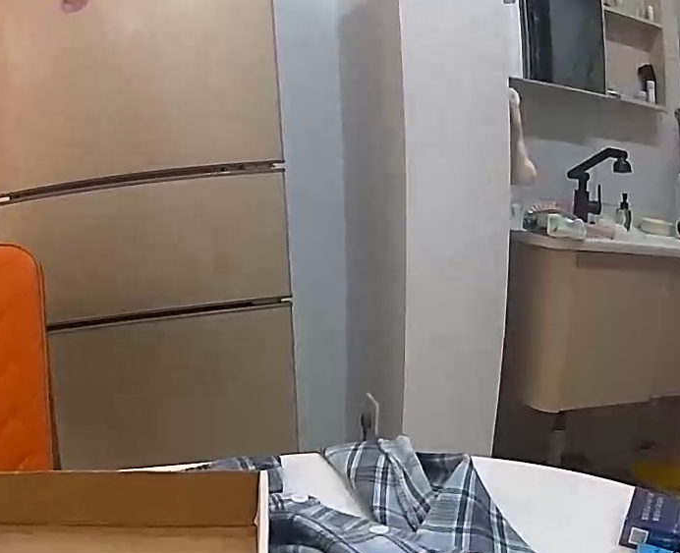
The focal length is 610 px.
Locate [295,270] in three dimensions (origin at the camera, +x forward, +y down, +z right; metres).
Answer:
(1.632, -0.016, -0.119)

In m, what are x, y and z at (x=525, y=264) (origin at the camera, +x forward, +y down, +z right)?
(1.368, -0.042, 0.429)

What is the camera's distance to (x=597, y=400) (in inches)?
55.38

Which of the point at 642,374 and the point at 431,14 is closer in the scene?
the point at 431,14

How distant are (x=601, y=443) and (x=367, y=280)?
1135 mm

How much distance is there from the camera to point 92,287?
3.291 feet

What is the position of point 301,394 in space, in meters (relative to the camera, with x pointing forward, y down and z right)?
(1.694, 0.335, -0.110)

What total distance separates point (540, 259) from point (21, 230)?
1066 millimetres

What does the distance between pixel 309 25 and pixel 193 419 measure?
107.9cm

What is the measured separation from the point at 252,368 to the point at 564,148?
1221 mm

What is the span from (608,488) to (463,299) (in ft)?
2.830

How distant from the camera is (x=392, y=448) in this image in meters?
0.441

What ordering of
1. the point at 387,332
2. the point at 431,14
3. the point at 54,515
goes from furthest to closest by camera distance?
the point at 387,332, the point at 431,14, the point at 54,515

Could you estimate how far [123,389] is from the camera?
1041mm

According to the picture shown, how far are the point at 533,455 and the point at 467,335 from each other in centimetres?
79.2

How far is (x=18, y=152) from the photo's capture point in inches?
36.73

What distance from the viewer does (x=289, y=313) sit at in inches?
43.56

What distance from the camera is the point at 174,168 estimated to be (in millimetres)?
1010

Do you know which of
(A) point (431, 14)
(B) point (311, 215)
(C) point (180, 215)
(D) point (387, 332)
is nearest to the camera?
(C) point (180, 215)

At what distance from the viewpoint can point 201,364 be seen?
1.073m

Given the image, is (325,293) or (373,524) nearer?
(373,524)

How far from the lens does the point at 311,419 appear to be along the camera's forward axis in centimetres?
172.1

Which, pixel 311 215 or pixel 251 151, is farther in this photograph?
pixel 311 215
